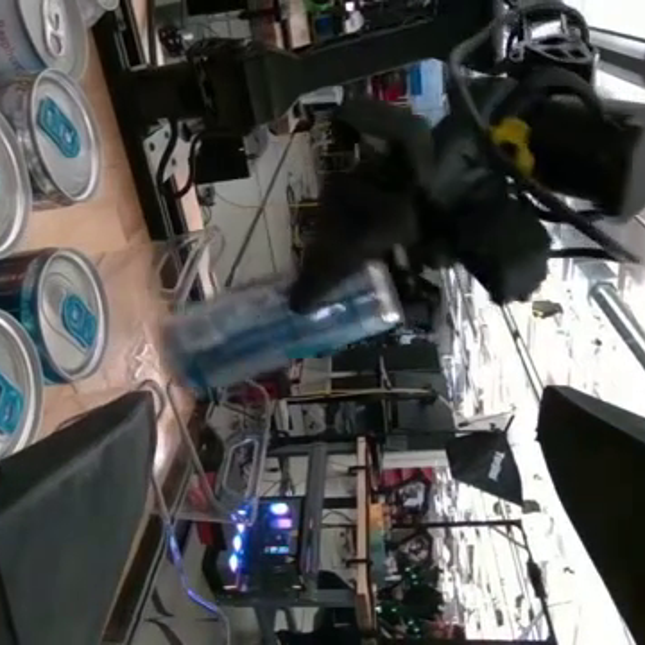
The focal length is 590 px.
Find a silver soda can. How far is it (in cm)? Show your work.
Position in the image: (43, 104)
Opposite edges: (26, 77), (83, 199)
Span in pixels = sqrt((83 - 26)^2 + (199 - 77)^2) = 135 px
Actual span: about 4.9 cm
Depth = focal length * actual span / span in pixels = 590 * 4.9 / 135 = 21.4 cm
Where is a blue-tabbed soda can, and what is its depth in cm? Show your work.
Position in the image: (239, 334)
Opposite edges: (267, 283), (292, 360)
Span in pixels = sqrt((292 - 267)^2 + (360 - 283)^2) = 81 px
Actual span: about 4.4 cm
Depth = focal length * actual span / span in pixels = 590 * 4.4 / 81 = 32.0 cm
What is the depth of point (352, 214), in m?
0.312
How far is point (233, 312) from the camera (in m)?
0.316
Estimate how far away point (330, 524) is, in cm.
333.9
